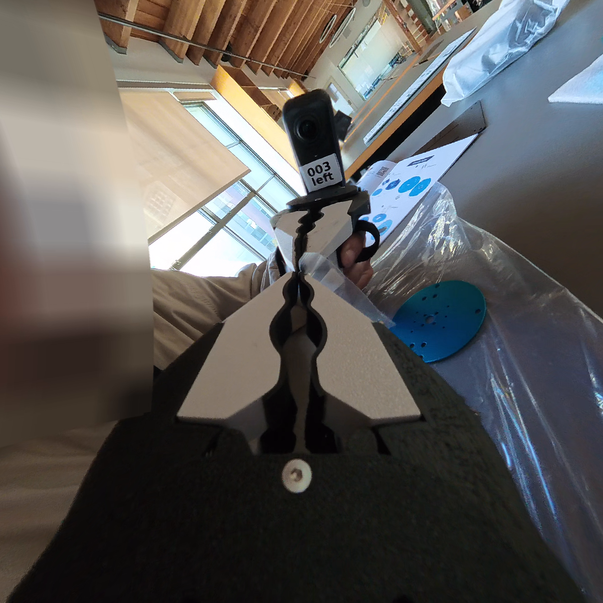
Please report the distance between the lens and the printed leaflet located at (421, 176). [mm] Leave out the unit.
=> 406
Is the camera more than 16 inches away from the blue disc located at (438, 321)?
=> no
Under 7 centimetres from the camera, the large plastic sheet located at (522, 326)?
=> no
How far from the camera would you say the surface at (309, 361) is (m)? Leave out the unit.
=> 0.32
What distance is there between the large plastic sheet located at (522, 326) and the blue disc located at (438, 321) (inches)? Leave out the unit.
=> 2
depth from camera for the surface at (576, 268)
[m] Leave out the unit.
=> 0.15
